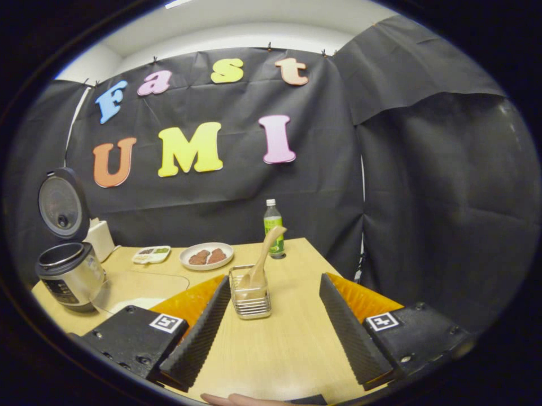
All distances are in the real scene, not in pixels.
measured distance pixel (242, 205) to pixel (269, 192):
15 cm.
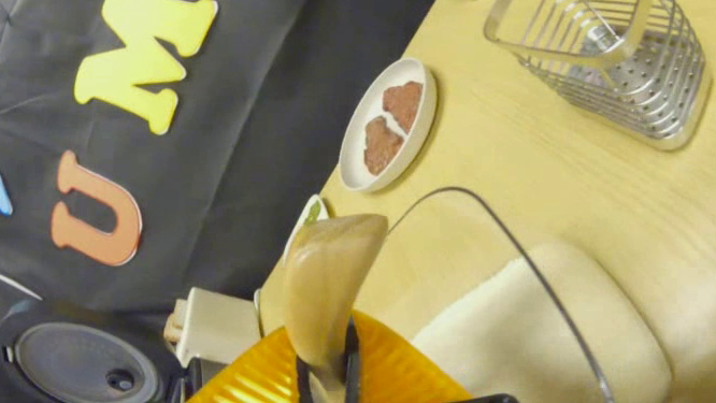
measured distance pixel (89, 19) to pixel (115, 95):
24 cm.
